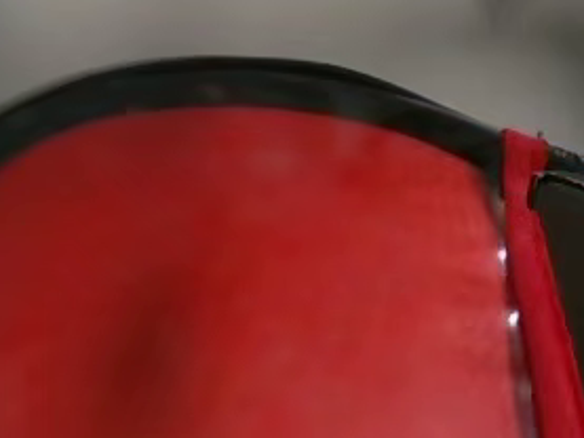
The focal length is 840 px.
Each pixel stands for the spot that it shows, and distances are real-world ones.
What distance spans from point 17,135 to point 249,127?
0.070 meters

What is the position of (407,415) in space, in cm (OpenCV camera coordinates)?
(2.6, 4.6, 20.4)

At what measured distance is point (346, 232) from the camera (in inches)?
9.32

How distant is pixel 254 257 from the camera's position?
8.87 inches

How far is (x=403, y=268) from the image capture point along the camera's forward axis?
232 millimetres

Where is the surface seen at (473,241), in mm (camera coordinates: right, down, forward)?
(50, 6, 243)

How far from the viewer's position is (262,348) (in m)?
0.208

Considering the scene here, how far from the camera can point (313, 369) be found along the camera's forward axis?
20.7 centimetres

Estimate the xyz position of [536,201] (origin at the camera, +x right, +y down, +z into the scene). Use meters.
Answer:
(0.032, -0.003, 0.114)

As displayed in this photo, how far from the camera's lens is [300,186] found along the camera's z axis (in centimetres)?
24.4

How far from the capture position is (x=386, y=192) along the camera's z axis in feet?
0.817

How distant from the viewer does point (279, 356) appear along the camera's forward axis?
208 millimetres

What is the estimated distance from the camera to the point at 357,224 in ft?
0.786
